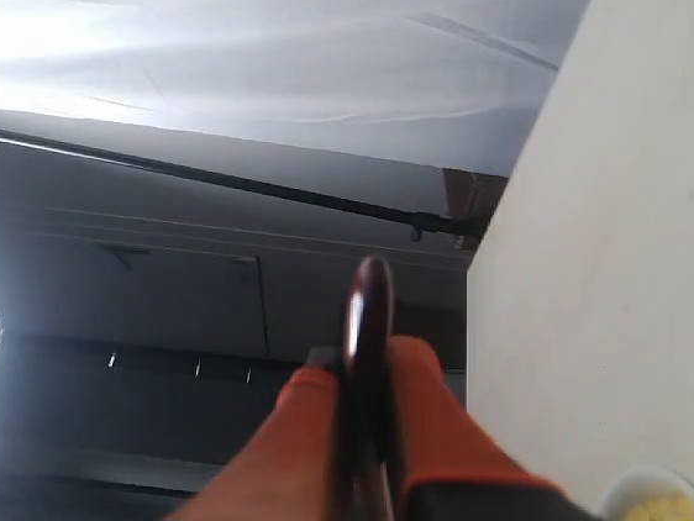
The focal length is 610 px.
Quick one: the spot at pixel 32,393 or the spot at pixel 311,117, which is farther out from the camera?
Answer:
The spot at pixel 32,393 is further.
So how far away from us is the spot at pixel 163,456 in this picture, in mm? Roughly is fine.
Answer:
Approximately 2458 millimetres.
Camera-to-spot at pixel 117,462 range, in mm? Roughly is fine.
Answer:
I'd say 2466 millimetres.
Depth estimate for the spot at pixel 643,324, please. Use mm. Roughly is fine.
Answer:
331 millimetres.
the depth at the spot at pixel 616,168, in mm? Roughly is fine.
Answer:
387 millimetres.
